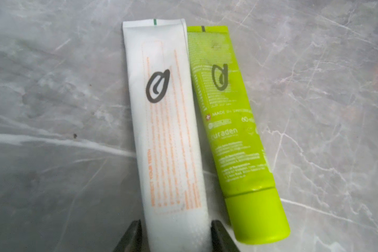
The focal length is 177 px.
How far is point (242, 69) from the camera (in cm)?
14.6
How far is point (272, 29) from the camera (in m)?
0.171
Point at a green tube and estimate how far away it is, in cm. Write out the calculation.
Position in the image: (233, 134)
Edge pixels: (198, 25), (265, 243)
Size in pixels = sqrt((265 - 198)^2 + (243 - 25)^2) = 228 px
Actual size: about 13.6 cm
Depth = focal length * actual size / size in pixels = 177 * 13.6 / 228 = 10.6 cm
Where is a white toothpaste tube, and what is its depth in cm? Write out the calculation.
Position in the image: (167, 134)
Edge pixels: (135, 147), (198, 139)
Size in pixels = sqrt((198 - 135)^2 + (147 - 139)^2) = 64 px
Actual size: about 3.4 cm
Depth = focal length * actual size / size in pixels = 177 * 3.4 / 64 = 9.4 cm
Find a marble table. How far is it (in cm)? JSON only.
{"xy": [30, 107], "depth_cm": 10.3}
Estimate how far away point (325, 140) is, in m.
0.142
